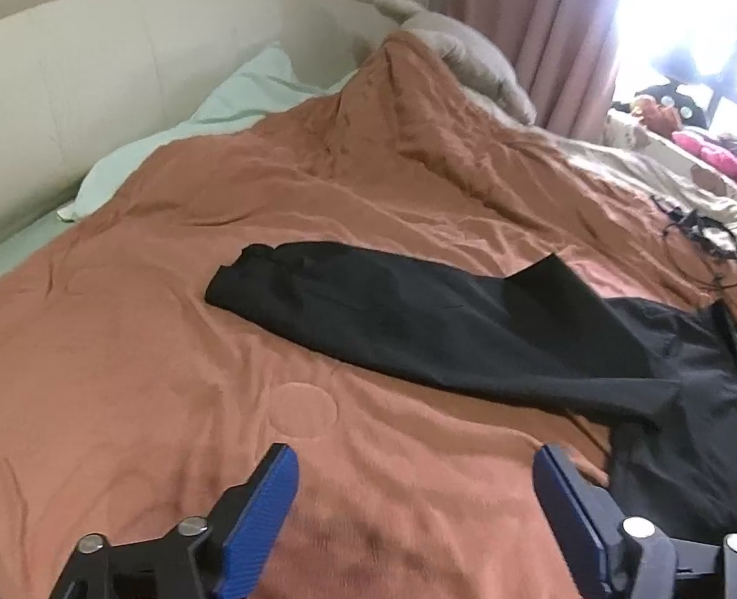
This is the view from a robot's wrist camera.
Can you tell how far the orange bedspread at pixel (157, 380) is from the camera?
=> 0.280 meters from the camera.
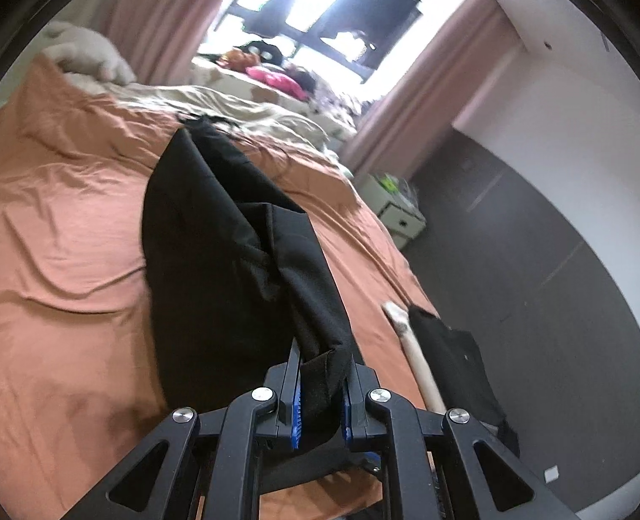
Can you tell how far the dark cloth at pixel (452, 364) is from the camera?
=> 0.507 meters from the camera.
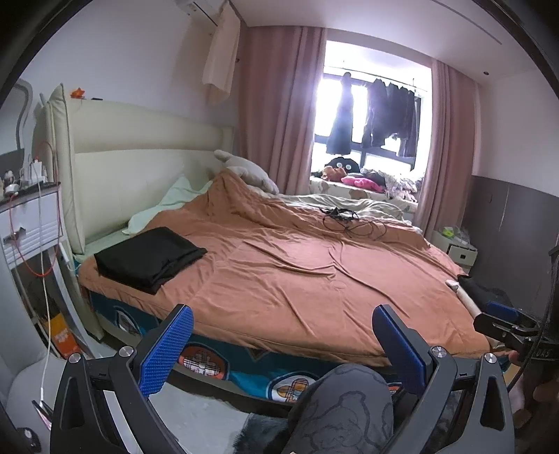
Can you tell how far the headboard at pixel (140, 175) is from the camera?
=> 0.961 meters from the camera.
